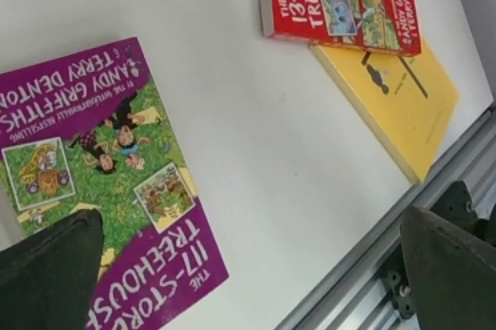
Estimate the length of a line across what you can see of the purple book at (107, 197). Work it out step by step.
Actual size ≈ 19.5 cm
Edge pixels: (46, 61), (164, 323)
Apparent size = √((164 − 46)² + (323 − 61)²) = 287 px
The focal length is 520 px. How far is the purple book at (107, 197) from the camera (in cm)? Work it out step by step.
Depth = focal length × actual size ÷ apparent size = 520 × 19.5 ÷ 287 = 35.3 cm
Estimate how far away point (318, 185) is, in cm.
51.3
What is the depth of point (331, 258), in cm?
51.5
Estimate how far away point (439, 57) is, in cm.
67.5
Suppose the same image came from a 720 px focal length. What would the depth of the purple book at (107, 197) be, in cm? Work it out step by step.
Depth = focal length × actual size ÷ apparent size = 720 × 19.5 ÷ 287 = 48.9 cm
